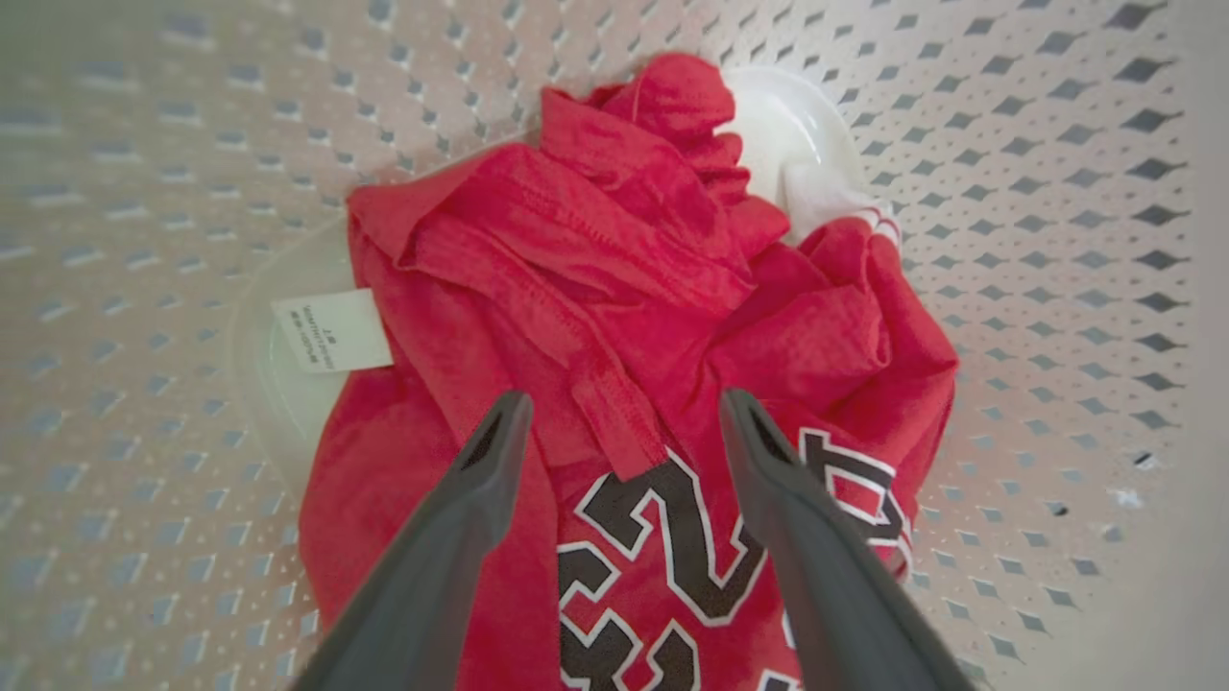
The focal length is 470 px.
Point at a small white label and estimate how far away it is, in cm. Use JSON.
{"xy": [330, 322], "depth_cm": 15.2}
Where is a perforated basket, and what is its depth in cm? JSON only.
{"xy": [203, 116], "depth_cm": 8.9}
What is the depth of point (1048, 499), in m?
0.146
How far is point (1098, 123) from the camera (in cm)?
10.9
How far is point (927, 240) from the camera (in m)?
0.163
